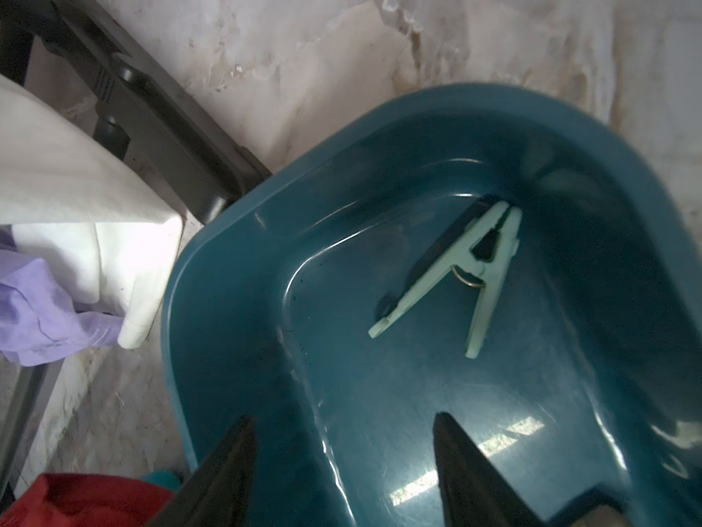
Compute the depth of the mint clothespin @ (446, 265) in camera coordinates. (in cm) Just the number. 12.4
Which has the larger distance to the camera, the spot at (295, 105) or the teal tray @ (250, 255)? spot at (295, 105)
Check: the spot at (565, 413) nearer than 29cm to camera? yep
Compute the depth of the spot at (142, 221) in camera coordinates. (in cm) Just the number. 17.6
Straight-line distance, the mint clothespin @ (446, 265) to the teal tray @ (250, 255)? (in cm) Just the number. 8.6
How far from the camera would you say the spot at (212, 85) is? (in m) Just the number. 0.186
